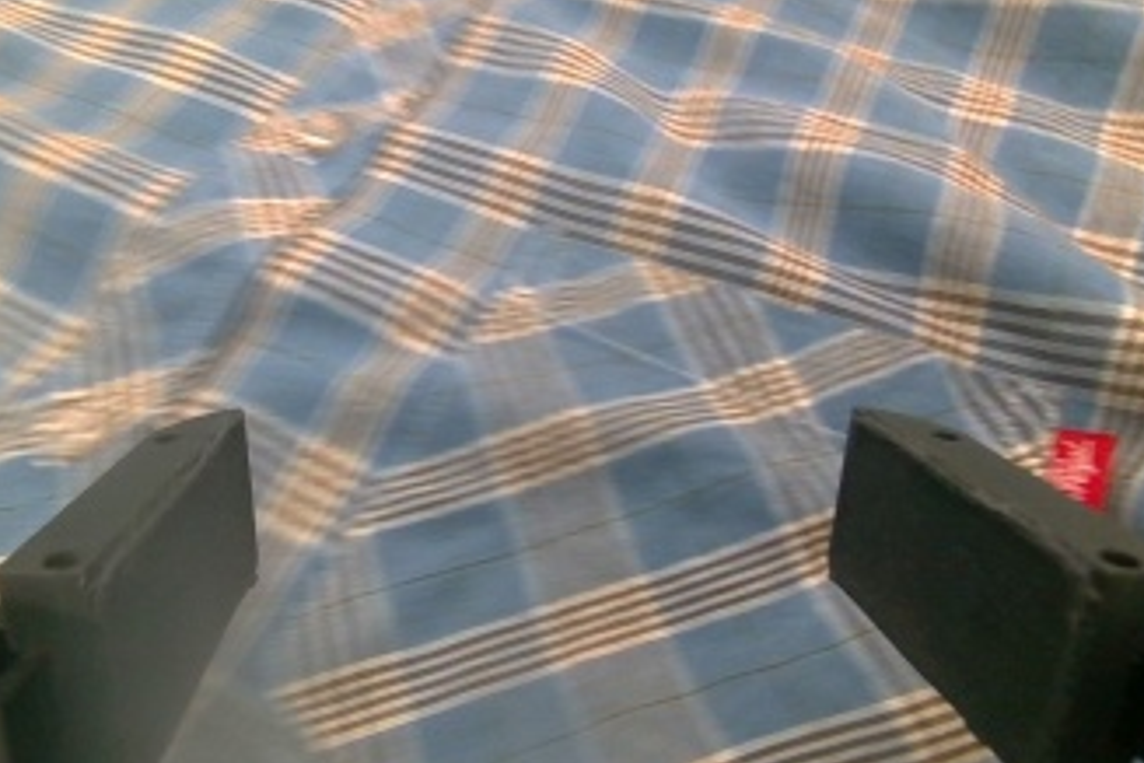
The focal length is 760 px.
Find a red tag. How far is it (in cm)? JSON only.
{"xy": [1082, 467], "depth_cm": 14.6}
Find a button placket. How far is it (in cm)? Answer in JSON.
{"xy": [439, 246], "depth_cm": 17.5}
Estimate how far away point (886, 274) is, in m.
0.170
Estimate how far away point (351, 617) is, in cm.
13.8
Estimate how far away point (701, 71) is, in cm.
20.8
